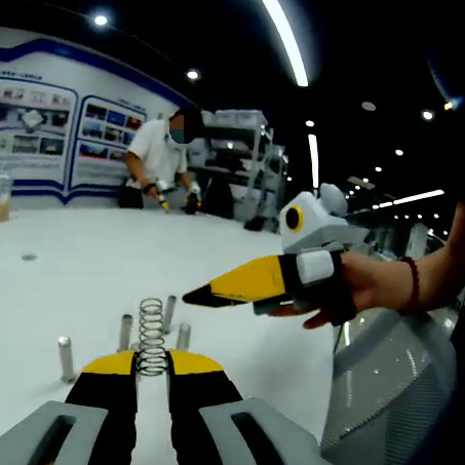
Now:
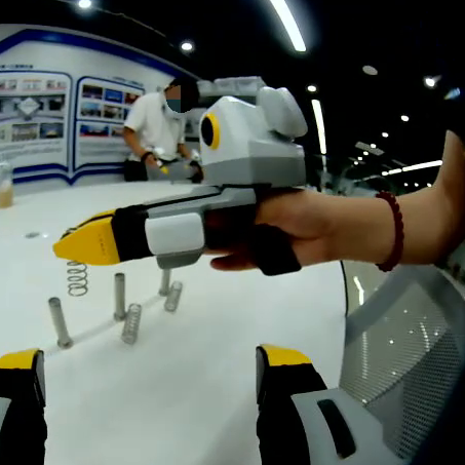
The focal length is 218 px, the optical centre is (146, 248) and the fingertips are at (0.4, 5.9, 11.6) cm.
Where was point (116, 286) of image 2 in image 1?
[122, 327]
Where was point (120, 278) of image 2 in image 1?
[128, 320]
